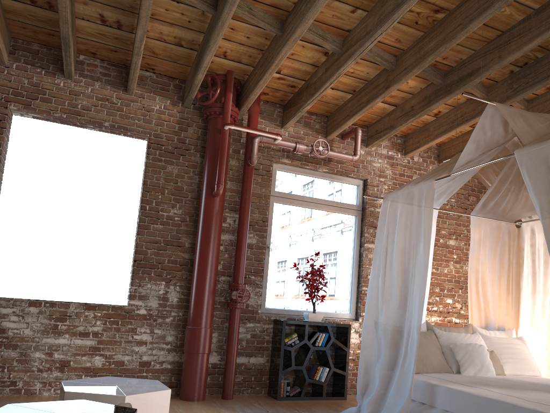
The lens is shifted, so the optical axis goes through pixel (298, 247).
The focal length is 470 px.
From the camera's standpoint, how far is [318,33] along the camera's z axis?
4.18 m

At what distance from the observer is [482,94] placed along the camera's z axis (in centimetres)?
497

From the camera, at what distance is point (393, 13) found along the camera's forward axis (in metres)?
3.57

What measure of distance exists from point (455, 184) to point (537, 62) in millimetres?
1365

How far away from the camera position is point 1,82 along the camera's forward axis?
453 centimetres

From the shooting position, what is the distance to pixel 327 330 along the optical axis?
17.6 feet

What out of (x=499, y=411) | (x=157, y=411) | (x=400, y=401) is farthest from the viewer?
(x=400, y=401)

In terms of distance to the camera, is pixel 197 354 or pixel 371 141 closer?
pixel 197 354

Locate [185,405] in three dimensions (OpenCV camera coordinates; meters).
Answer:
(-1.06, 1.49, 4.46)

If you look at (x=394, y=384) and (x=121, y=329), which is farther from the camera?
(x=121, y=329)

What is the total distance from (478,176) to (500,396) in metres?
2.57

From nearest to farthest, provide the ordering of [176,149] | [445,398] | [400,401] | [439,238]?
[445,398]
[400,401]
[176,149]
[439,238]

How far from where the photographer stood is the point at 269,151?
5569 millimetres

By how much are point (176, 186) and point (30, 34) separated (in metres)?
1.95

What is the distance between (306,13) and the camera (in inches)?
143

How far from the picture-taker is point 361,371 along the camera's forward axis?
436cm

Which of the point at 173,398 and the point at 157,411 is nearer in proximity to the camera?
the point at 157,411

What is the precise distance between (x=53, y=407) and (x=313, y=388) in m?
3.78

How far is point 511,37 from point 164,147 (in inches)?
137

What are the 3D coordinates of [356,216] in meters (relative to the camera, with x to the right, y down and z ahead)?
(0.74, -0.39, 6.07)

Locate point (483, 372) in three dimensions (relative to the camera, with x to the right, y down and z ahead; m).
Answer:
(1.66, 1.12, 4.25)

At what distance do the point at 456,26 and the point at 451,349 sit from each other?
280cm

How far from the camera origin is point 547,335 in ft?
15.5
